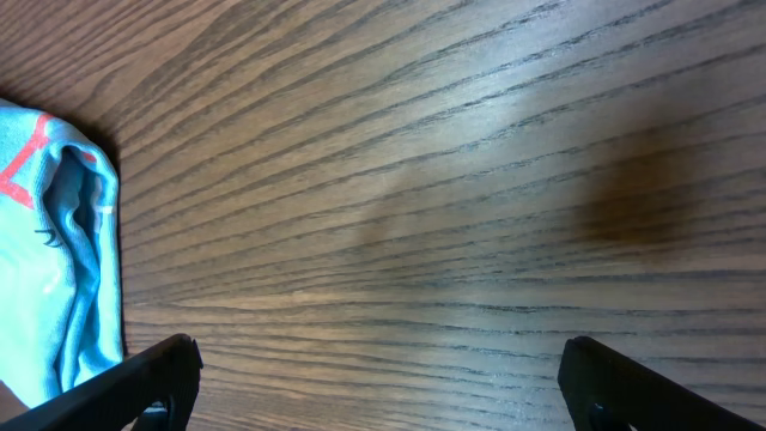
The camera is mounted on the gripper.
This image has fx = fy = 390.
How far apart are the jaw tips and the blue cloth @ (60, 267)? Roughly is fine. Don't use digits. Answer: Eight inches
